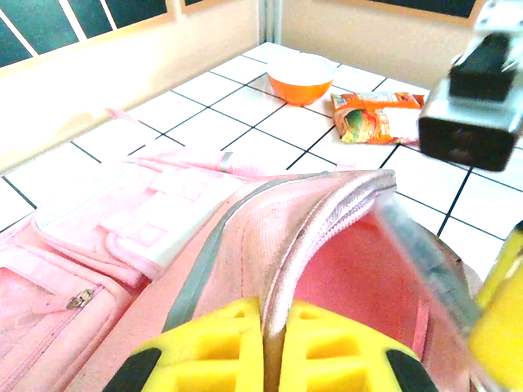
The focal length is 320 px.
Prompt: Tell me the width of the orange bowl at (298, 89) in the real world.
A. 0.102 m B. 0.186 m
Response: A

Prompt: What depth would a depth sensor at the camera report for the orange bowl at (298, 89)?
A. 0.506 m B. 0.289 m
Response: A

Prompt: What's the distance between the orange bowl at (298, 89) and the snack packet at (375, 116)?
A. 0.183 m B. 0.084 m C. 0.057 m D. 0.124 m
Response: D

